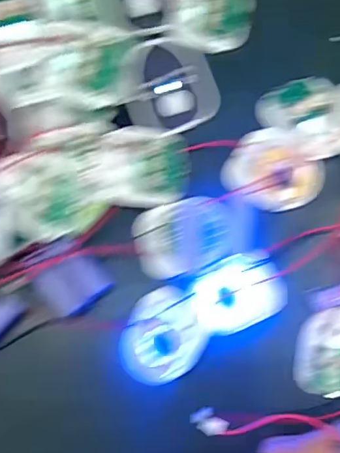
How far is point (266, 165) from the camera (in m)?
0.32
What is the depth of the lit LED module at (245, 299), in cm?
30.9
